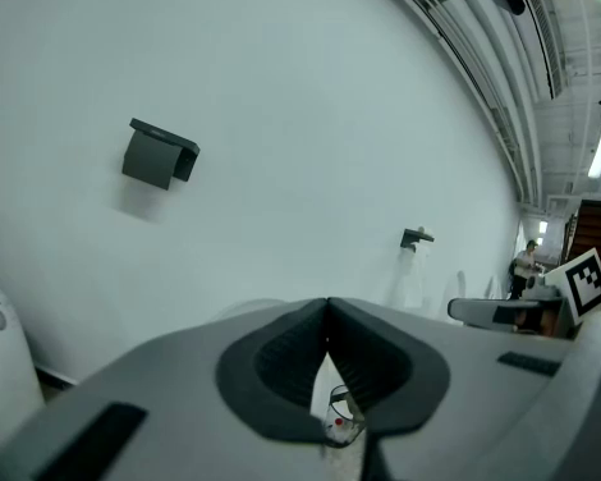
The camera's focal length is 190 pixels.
which is nearer, the dark holder at (159, 155) or the point at (174, 179) Answer: the dark holder at (159, 155)
So which is further, the point at (229, 124) or the point at (499, 273)? Answer: the point at (499, 273)
Compute the depth of the white wall at (299, 73) in camera coordinates. Report lengths in centimeters. Answer: 52 centimeters
how far away is the point at (344, 94) from the camera in this shot
Report lengths in centimeters. Answer: 61 centimeters
How far off is the point at (246, 189) from whoever took this picture, in centimeters? Answer: 57 centimeters
The point at (440, 128) vs the point at (296, 86), which is nearer the lens? Answer: the point at (296, 86)
Checking: how far is the white wall at (299, 73) from the dark holder at (159, 155), in centimeters? Answer: 53 centimeters
How far apart, point to point, are the point at (246, 189) and the point at (440, 128), in centimeters? Answer: 122 centimeters
